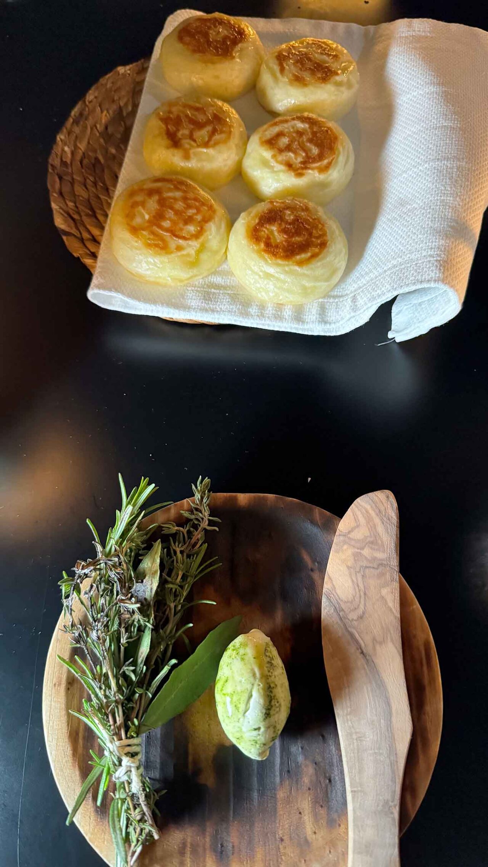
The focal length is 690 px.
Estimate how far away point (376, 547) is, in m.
0.348
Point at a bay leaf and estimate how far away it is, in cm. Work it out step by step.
Pixel: (191, 676)
Opposite edges: (141, 733), (241, 617)
Span in the image = sqrt((241 - 141)^2 + (733 - 617)^2) = 153 px
Real span: about 7.0 cm
Distance = focal length * real span / span in the image = 690 * 7.0 / 153 = 31.6 cm
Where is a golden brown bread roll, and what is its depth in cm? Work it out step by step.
Pixel: (286, 250)
Opposite edges: (228, 244), (346, 258)
Span in the image = sqrt((346 - 228)^2 + (258 - 244)^2) = 119 px
Real span: about 6.8 cm
Distance = focal length * real span / span in the image = 690 * 6.8 / 119 = 39.4 cm
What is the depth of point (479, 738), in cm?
34.6
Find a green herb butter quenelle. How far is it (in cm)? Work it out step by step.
Pixel: (252, 693)
Opposite edges: (251, 630), (254, 758)
Span in the image = sqrt((254 - 251)^2 + (758 - 630)^2) = 128 px
Real span: about 5.6 cm
Distance = focal length * real span / span in the image = 690 * 5.6 / 128 = 30.2 cm
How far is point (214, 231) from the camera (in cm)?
40.0
